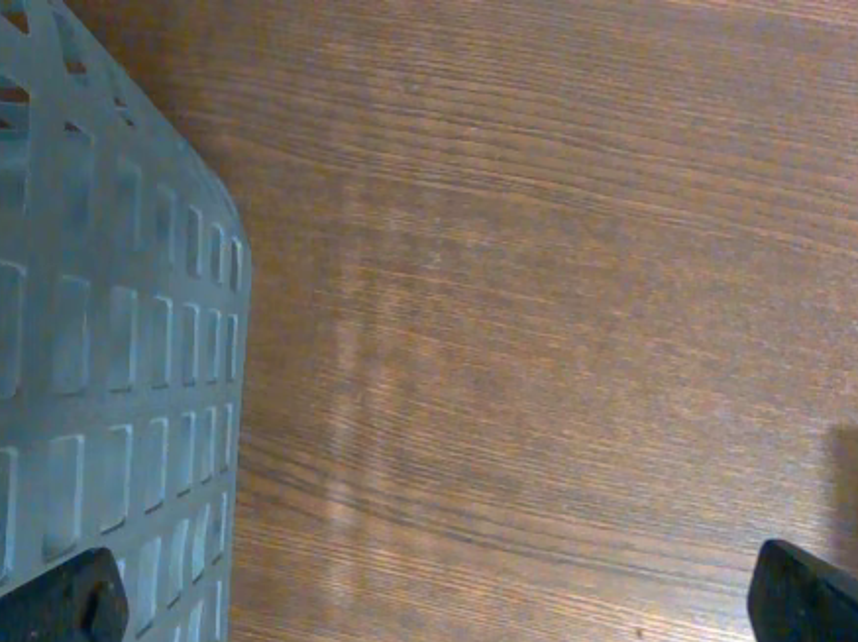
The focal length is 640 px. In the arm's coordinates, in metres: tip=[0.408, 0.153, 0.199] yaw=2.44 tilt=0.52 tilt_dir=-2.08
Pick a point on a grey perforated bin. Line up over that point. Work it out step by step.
Grey perforated bin: pixel (32, 264)
Where the gripper would land: (487, 449)
Offset right in the picture ≈ -0.090 m
Offset up in the picture ≈ 0.055 m
Picture right, in the arm's axes = (cos(yaw), sin(yaw)) = (cos(2.44), sin(2.44)) = (-0.764, 0.645)
Picture up, in the arm's axes = (-sin(yaw), cos(yaw)) = (-0.645, -0.764)
Move = offset right · picture right + offset up · picture up = -0.090 · (-0.764, 0.645) + 0.055 · (-0.645, -0.764) = (0.033, -0.100) m
Target = tip + move = (0.408, 0.153) + (0.033, -0.100) = (0.441, 0.053) m
Distance to move = √(0.033² + (-0.100)²) = 0.105 m
Lined up to begin with (within 0.02 m)? 0.105 ≥ 0.02, so no
